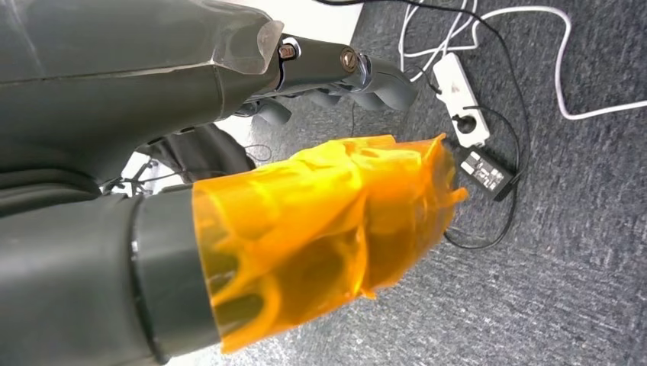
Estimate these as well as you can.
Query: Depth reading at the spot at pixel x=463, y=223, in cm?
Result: 60.7 centimetres
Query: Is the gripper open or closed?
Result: The gripper is open, with a gap between its fingers and thumb.
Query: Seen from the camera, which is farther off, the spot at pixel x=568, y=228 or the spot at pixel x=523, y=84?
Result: the spot at pixel x=523, y=84
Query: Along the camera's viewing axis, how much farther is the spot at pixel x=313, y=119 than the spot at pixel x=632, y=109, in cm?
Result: 63.1 centimetres
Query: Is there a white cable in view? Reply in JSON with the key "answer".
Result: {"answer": "yes"}
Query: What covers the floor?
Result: Grey carpet
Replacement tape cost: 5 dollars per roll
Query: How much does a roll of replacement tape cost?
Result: 5 dollars
